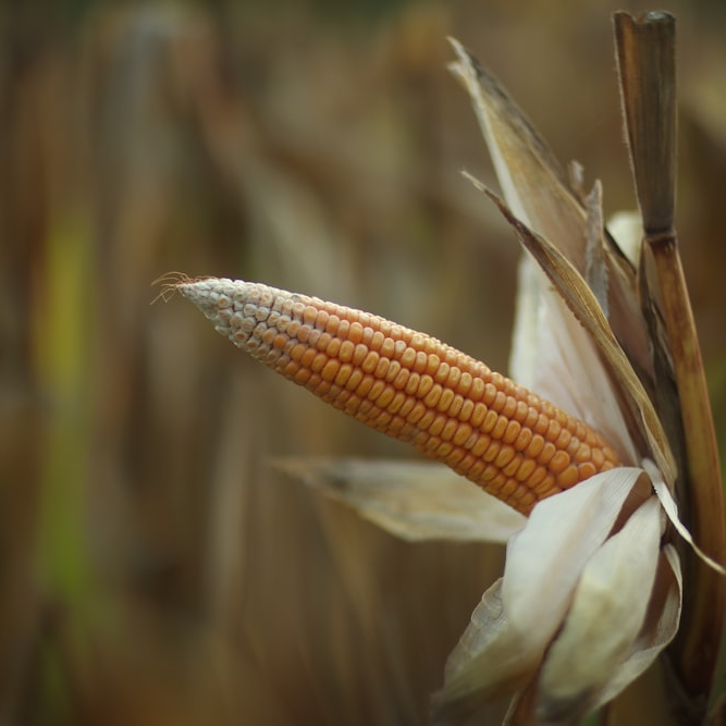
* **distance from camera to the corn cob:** 47.0cm
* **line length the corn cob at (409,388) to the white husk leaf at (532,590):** 8.1cm
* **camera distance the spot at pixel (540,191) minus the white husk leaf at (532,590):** 10.5cm
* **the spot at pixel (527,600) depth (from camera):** 44.7cm
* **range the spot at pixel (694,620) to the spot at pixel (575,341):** 12.3cm
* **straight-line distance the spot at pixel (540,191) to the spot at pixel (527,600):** 18.4cm
